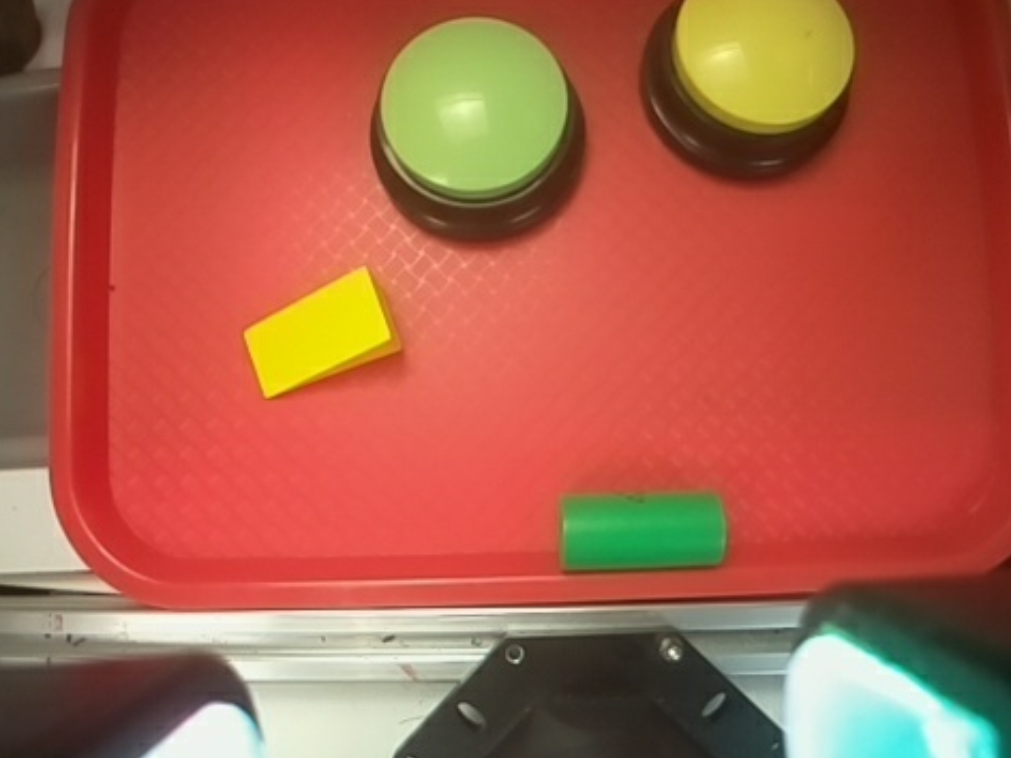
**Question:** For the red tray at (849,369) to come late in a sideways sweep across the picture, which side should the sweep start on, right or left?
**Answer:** left

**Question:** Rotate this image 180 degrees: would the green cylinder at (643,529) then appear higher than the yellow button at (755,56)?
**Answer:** yes

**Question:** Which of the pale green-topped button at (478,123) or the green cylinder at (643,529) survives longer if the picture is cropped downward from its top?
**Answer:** the green cylinder

